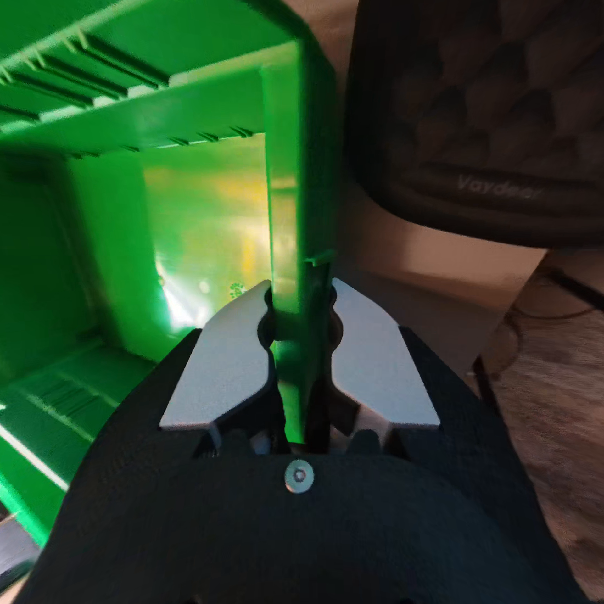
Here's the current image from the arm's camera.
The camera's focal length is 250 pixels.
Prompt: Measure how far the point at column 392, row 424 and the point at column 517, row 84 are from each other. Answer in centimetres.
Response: Approximately 10.5 cm.

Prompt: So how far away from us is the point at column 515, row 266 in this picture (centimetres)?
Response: Its depth is about 10.6 cm.

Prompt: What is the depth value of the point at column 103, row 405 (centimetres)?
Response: Approximately 20.4 cm.

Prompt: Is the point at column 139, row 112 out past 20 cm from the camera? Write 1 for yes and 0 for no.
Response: 0

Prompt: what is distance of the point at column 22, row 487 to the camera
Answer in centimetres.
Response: It's 30.0 cm away.

